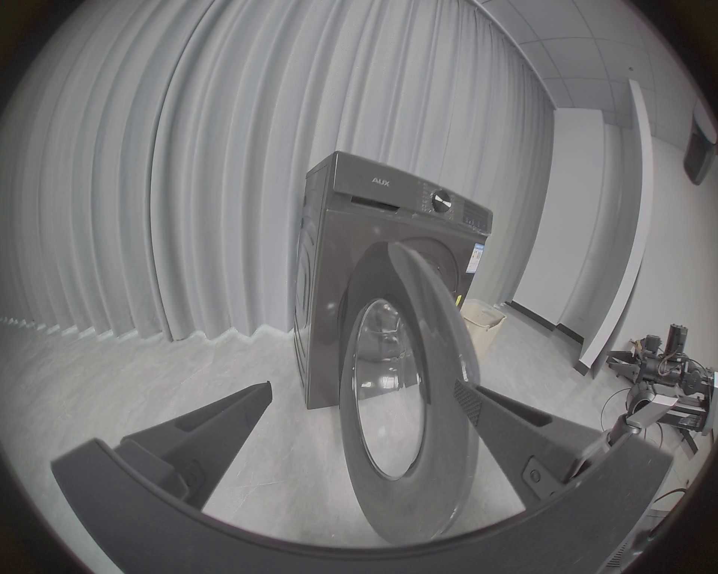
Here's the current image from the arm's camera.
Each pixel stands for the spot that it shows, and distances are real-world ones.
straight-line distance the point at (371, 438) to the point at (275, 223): 974 mm
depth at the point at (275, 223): 818 mm
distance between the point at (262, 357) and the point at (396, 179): 940 mm
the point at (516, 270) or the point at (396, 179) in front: the point at (396, 179)
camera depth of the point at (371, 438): 603 mm
